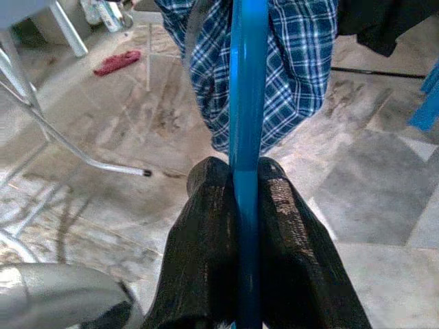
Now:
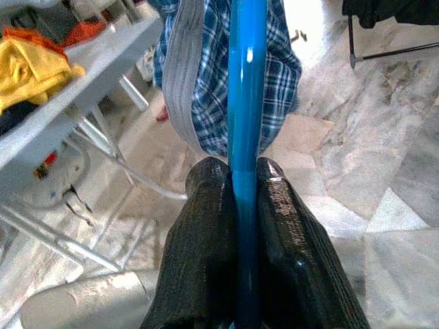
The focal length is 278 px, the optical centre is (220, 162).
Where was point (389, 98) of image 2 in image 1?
[331, 112]
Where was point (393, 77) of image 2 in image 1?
[338, 93]
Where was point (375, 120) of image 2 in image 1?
[314, 130]
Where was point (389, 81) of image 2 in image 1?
[334, 96]
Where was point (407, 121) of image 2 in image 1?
[340, 138]
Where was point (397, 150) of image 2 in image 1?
[327, 163]
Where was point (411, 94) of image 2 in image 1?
[349, 113]
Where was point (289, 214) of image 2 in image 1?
on the gripper
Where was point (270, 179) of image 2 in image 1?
on the gripper
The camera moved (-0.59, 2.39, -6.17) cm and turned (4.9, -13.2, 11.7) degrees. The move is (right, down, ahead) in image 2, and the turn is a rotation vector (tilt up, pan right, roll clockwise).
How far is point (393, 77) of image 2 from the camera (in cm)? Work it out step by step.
Match in image 1: (338, 93)
Lens distortion: small
Without the rotation = (338, 93) rotated by (-4.9, 13.2, -11.7) degrees = (402, 79)
Shift in x = 402 - 393 = 9 px, too small to triangulate
Depth ~ 112.2 cm
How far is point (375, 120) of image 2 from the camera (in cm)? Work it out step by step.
Match in image 1: (314, 130)
Lens distortion: small
Without the rotation = (314, 130) rotated by (-4.9, 13.2, -11.7) degrees = (384, 124)
Shift in x = 384 - 375 = 9 px, too small to triangulate
Depth ~ 103.6 cm
